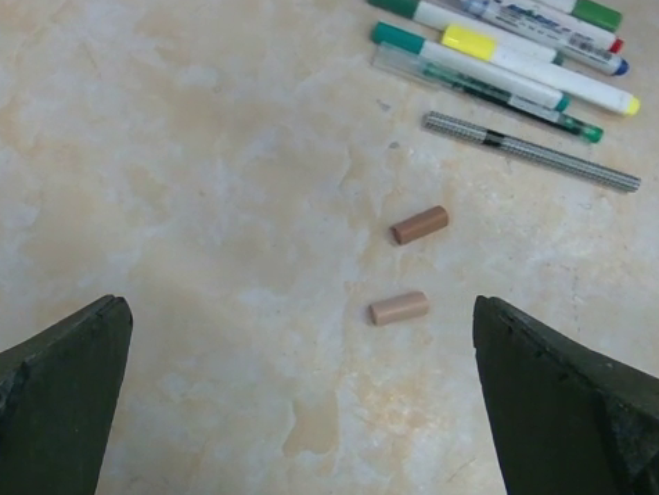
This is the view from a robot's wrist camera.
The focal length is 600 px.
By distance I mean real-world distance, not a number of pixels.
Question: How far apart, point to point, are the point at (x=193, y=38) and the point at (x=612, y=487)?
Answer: 13.2 inches

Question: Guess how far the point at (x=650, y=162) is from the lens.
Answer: 14.4 inches

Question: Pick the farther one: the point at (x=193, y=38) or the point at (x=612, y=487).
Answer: the point at (x=193, y=38)

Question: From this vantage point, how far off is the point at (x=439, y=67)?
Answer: 14.0 inches

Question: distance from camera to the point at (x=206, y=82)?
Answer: 13.8 inches

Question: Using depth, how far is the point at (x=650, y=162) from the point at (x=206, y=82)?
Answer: 10.6 inches

